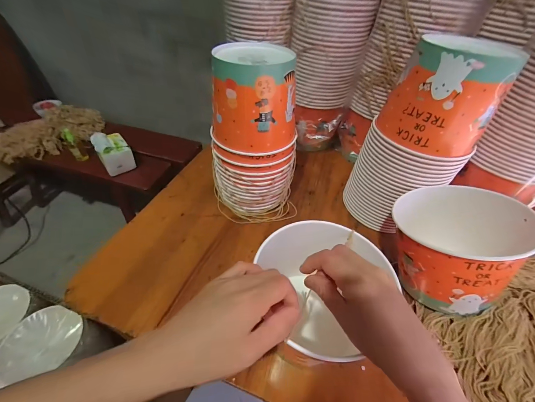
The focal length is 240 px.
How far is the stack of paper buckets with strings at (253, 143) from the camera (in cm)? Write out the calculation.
Endpoints: (253, 42), (253, 223)
Actual span ~ 33.2 cm
Span in the image = 223 - 42 = 181 px
Depth = focal length * actual span / span in the image = 240 * 33.2 / 181 = 44.0 cm
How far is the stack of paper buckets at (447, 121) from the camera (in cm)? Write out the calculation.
Endpoints: (482, 38), (372, 229)
Actual span ~ 38.6 cm
Span in the image = sqrt((482 - 372)**2 + (229 - 38)**2) = 220 px
Depth = focal length * actual span / span in the image = 240 * 38.6 / 220 = 42.1 cm
